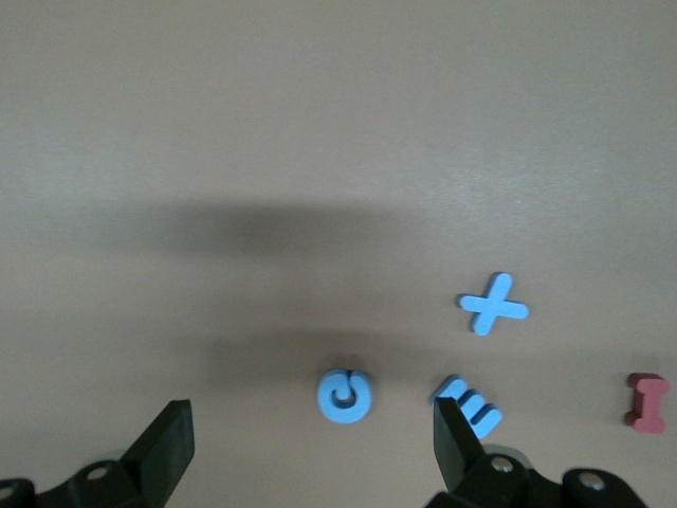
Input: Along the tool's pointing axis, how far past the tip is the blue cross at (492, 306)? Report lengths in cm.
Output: For the fingertips to be even with the blue cross at (492, 306), the arm must advance 6.7 cm.
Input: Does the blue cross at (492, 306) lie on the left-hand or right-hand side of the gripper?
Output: The blue cross at (492, 306) is positioned to the gripper's right.
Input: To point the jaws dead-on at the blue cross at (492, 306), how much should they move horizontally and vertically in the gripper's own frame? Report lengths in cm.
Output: The in-plane displacement from the gripper axis to the blue cross at (492, 306) amounts to 9.6 cm right and 2.4 cm up.
